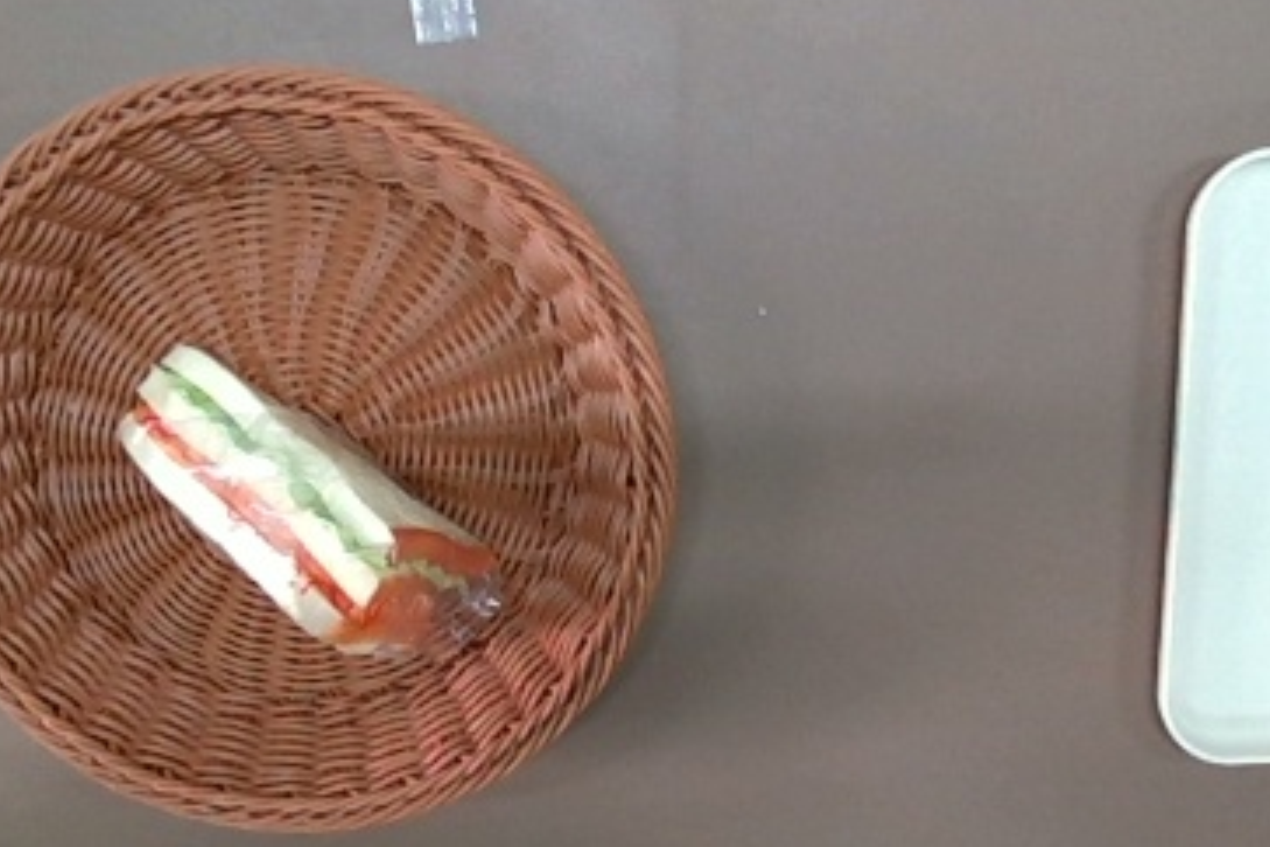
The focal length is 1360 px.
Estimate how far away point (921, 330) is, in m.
0.561
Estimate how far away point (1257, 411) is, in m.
0.569
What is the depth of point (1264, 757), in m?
0.594
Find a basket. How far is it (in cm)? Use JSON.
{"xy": [33, 663], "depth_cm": 53.3}
